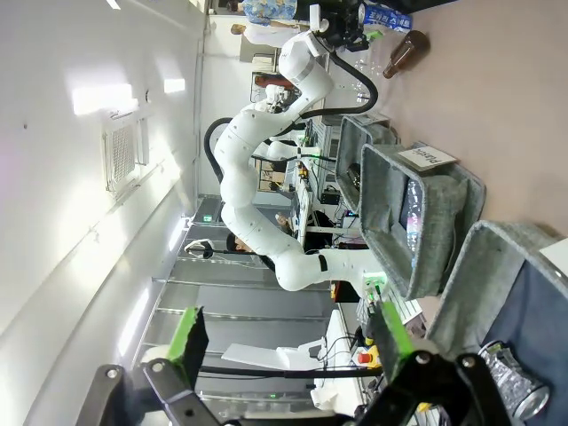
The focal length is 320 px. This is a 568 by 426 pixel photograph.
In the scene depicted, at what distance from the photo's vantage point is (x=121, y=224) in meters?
2.952

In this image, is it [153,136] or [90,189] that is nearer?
[90,189]

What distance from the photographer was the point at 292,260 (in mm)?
1011

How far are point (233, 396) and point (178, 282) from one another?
2072 mm

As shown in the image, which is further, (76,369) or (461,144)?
(76,369)

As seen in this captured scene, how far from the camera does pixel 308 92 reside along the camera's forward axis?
34.32 inches

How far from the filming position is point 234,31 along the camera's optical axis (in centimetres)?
437.9

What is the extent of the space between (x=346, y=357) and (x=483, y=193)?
3.035ft

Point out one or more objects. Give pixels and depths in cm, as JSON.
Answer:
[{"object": "basket", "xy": [497, 257], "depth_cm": 35.7}]

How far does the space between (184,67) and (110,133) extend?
2554mm

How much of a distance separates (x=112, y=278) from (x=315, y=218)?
207.0 centimetres

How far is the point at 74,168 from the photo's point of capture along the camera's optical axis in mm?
2105

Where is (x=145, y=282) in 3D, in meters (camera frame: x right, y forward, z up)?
(-1.694, 3.589, -0.774)

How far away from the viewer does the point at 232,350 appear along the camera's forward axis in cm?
150.8

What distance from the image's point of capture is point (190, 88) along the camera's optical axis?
196.51 inches

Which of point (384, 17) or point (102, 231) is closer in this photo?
point (384, 17)

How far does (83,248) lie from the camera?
2.253 meters

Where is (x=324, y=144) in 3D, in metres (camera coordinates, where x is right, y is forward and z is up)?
(0.300, 2.340, 0.561)
